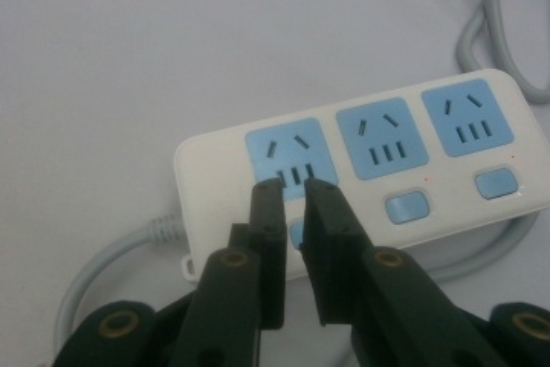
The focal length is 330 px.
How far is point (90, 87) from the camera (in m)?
0.186
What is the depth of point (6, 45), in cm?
19.3
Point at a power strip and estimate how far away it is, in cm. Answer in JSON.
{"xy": [431, 150], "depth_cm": 14.6}
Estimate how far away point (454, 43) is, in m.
0.198
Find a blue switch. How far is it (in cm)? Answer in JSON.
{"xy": [497, 184], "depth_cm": 14.2}
